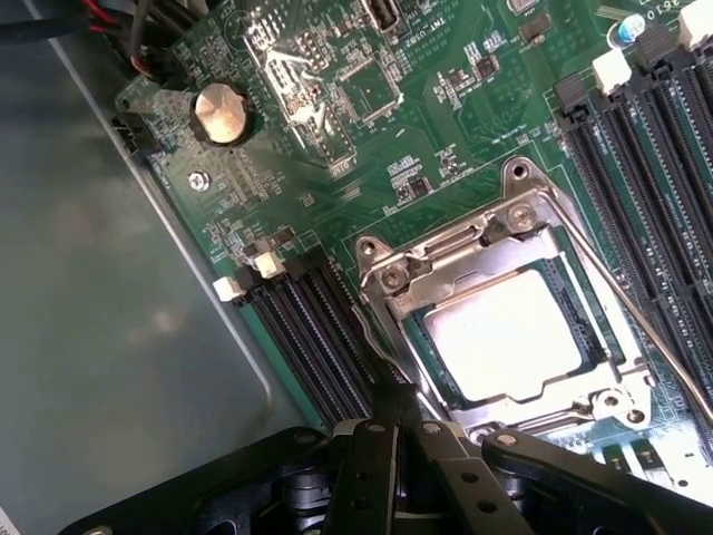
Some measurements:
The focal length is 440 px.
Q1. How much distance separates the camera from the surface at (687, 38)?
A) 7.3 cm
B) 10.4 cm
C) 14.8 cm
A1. B)

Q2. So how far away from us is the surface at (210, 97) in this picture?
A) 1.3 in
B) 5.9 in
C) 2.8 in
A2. B)

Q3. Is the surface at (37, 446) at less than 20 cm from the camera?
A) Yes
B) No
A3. A)

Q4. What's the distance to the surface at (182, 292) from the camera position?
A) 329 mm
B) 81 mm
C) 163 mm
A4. C)

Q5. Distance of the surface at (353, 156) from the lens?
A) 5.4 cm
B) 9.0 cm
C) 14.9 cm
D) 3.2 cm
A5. C)

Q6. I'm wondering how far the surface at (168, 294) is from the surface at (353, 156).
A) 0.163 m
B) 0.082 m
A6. B)

